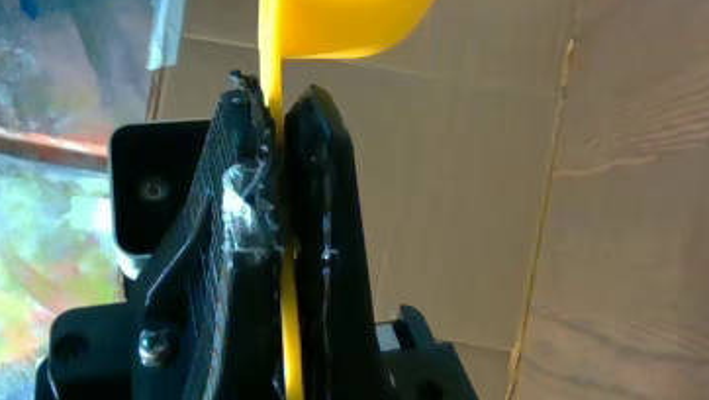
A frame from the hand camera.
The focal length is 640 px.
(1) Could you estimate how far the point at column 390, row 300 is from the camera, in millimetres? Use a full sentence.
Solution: The depth of the point at column 390, row 300 is 939 mm.
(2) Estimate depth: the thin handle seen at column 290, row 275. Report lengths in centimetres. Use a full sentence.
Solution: Relative to the camera, the thin handle seen at column 290, row 275 sits at a depth of 9.0 cm.
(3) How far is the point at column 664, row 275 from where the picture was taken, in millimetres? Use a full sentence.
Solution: The range from the camera to the point at column 664, row 275 is 607 mm.
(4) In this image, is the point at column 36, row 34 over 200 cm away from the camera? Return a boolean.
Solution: False
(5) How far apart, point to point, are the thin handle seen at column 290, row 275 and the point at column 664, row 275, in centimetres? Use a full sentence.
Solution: The distance from the thin handle seen at column 290, row 275 to the point at column 664, row 275 is 59.7 cm.
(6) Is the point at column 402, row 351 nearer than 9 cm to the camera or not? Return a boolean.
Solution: False
